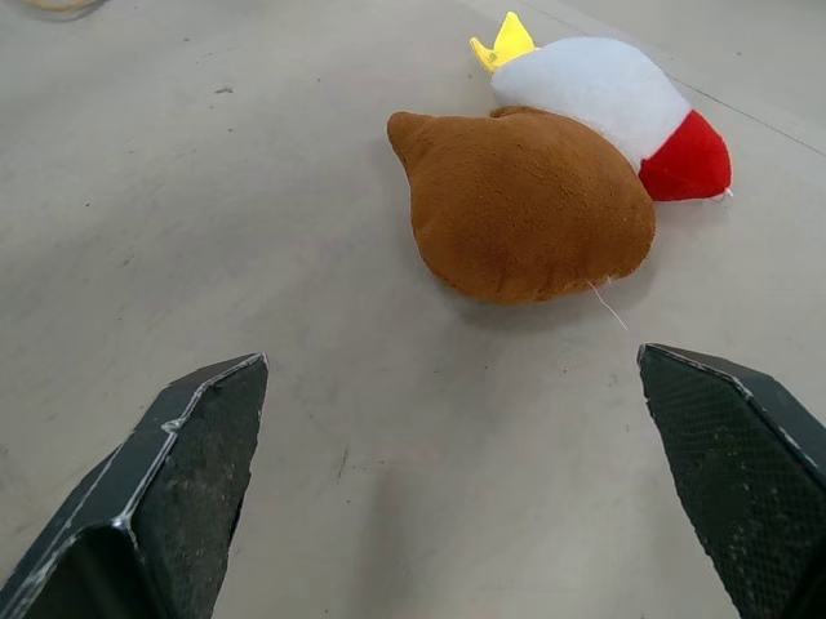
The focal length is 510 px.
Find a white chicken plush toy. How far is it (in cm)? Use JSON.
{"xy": [600, 83], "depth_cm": 20.0}
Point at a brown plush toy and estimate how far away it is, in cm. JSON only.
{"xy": [532, 212], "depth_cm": 16.4}
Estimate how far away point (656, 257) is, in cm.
19.6
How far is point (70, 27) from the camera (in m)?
0.280
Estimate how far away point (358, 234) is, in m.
0.203
